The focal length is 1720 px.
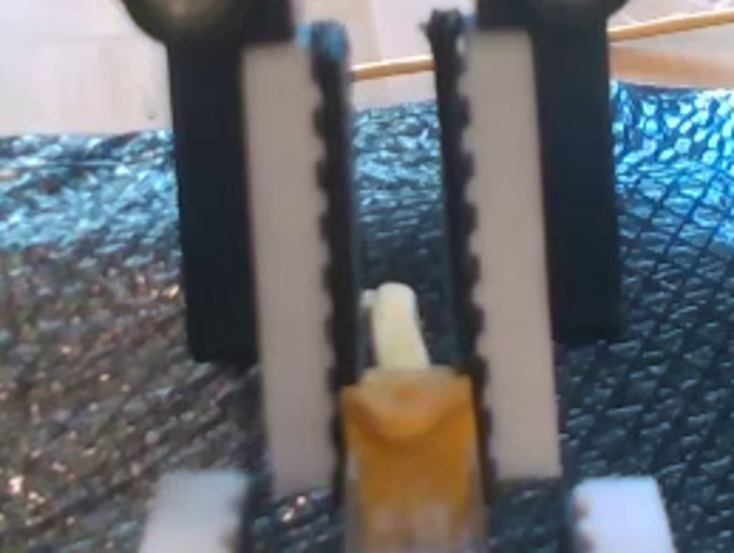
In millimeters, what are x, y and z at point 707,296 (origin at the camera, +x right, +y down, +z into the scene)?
(95, 6, 484)

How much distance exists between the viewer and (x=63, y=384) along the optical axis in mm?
459

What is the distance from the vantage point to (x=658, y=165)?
51.5 centimetres

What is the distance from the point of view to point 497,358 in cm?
13.5

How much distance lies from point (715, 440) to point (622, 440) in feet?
0.082

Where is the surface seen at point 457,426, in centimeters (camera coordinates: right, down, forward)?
(0.7, 1.1, 13.0)

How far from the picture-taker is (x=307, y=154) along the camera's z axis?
5.33 inches

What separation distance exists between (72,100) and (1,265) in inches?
6.73

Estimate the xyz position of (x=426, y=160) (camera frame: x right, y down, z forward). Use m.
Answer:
(0.018, -0.035, 0.515)

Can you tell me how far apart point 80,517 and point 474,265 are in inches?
12.60

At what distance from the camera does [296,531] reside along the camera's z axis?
43.9cm

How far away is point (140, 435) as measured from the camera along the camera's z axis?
45.2 cm

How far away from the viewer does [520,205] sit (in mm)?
135

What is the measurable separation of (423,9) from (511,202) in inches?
21.51

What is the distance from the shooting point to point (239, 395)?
1.509ft

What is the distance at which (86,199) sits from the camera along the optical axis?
0.496 metres
